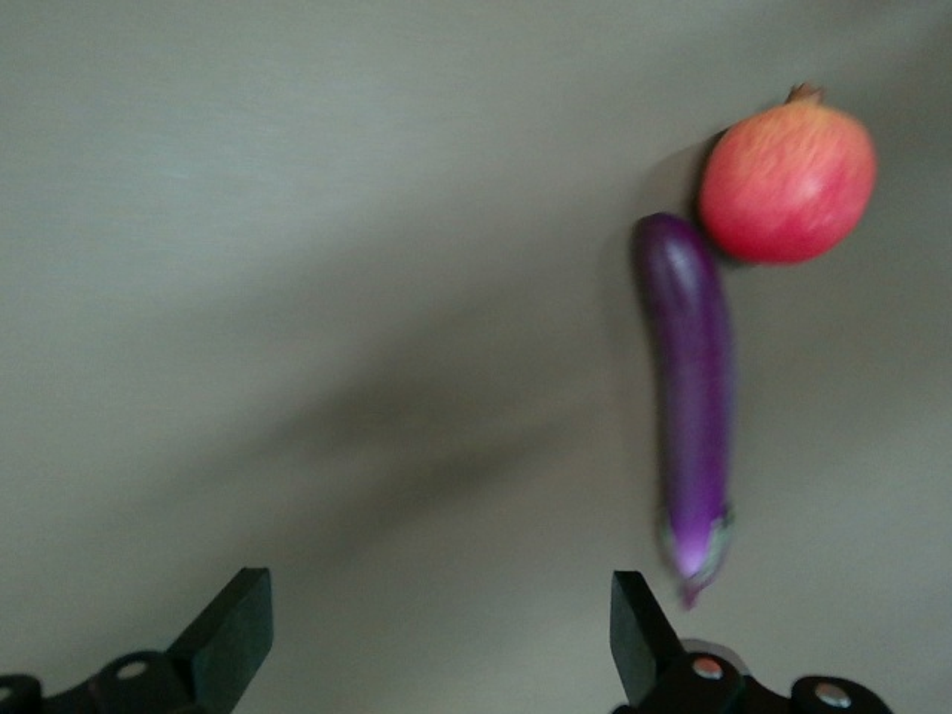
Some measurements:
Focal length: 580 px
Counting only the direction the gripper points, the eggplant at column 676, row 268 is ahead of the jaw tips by 5.4 in.
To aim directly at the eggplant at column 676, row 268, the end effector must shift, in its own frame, up.
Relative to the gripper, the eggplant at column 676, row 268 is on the right.
